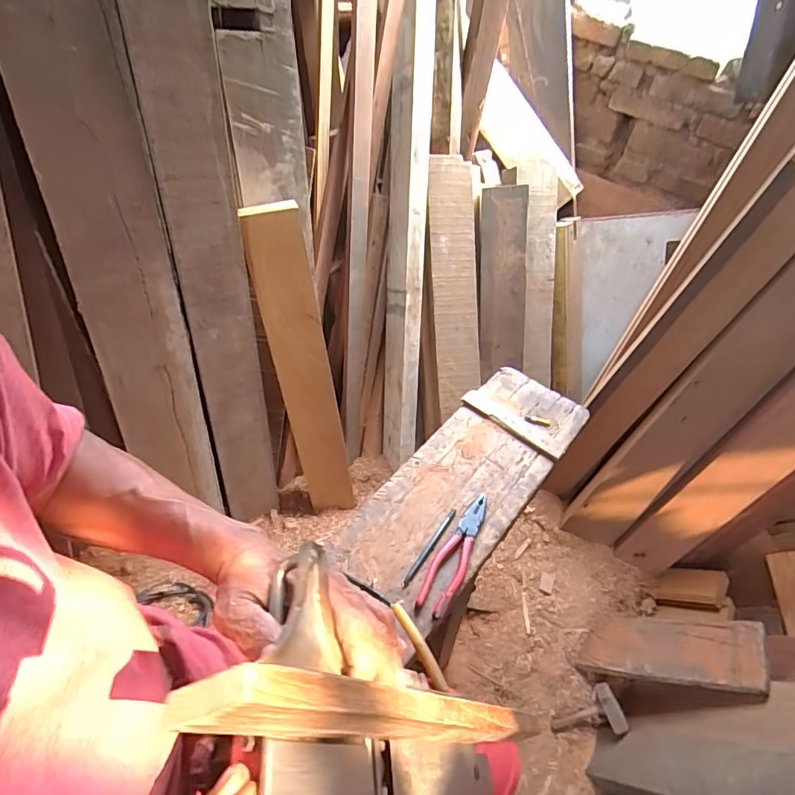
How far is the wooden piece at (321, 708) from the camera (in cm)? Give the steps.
Edges: (170, 695), (520, 717)
Physical size parallel to the image plane ≈ 21.8 cm
Size in pixels = √((520 - 170)² + (717 - 695)²) = 351 px
Focal length ≈ 480 px
Depth = focal length · physical size / size in pixels = 480 · 21.8 / 351 = 29.8 cm
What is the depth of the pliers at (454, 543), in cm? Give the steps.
Edges: (484, 494), (431, 617)
Physical size parallel to the image plane ≈ 18.7 cm
Size in pixels = √((484 - 431)² + (617 - 494)²) = 134 px
Depth = focal length · physical size / size in pixels = 480 · 18.7 / 134 = 67.0 cm
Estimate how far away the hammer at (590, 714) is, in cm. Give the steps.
Edges: (550, 724), (629, 724)
Physical size parallel to the image plane ≈ 16.7 cm
Size in pixels = 629 - 550 = 79 px
Depth = focal length · physical size / size in pixels = 480 · 16.7 / 79 = 101.5 cm
